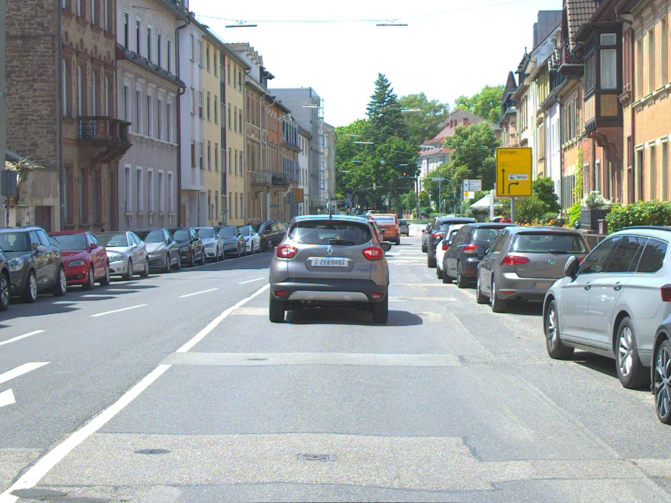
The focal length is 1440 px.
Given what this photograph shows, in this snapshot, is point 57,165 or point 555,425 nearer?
point 555,425

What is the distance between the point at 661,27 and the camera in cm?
4083

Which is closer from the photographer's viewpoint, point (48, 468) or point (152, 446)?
point (48, 468)

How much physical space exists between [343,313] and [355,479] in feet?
44.6

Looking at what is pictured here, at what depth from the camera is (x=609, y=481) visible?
324 inches

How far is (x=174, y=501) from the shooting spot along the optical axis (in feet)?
24.9

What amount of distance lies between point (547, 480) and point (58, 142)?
41.6 metres

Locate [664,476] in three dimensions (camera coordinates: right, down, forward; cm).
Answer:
(192, 131, 837)

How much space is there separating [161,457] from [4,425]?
6.64 ft

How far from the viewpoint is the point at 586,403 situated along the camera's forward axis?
38.2ft

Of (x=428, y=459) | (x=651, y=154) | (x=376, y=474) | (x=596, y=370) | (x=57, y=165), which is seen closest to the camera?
(x=376, y=474)

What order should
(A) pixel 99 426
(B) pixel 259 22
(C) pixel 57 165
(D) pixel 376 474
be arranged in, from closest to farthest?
(D) pixel 376 474, (A) pixel 99 426, (C) pixel 57 165, (B) pixel 259 22

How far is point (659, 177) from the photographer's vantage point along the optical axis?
41685mm

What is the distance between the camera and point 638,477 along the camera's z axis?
8.39 metres

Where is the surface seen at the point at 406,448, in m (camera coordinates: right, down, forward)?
(0.46, 1.27, 9.34)

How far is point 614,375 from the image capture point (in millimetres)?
13813

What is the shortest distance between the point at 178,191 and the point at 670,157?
32233 millimetres

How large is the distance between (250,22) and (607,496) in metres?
53.5

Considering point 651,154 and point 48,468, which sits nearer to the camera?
point 48,468

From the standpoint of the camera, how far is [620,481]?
821 cm

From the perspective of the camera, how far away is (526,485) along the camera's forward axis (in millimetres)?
8167

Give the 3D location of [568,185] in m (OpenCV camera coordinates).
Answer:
(11.22, -3.19, 69.25)

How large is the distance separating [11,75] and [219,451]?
33133mm
